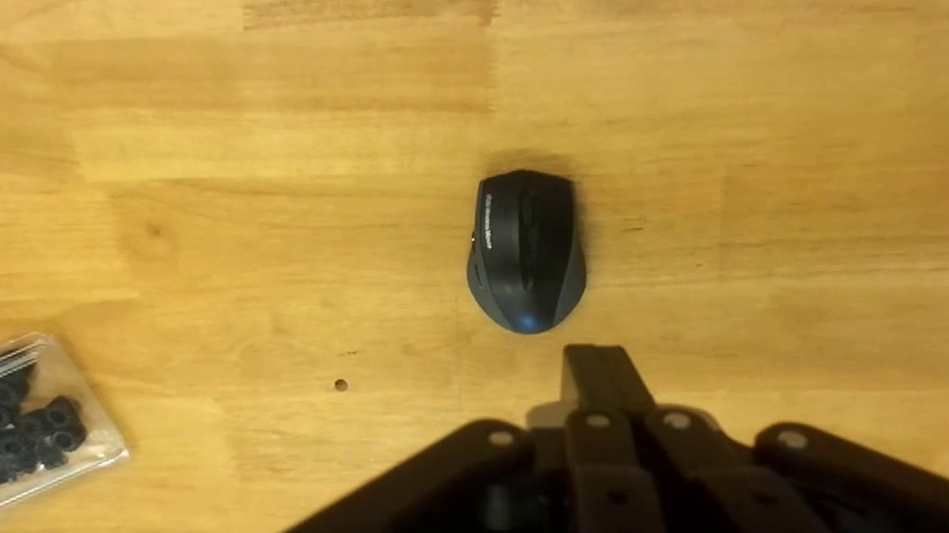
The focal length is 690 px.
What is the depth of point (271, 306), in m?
0.444
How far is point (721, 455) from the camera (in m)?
0.117
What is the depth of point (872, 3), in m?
0.352
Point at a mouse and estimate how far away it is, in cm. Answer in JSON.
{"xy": [527, 274], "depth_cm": 38.2}
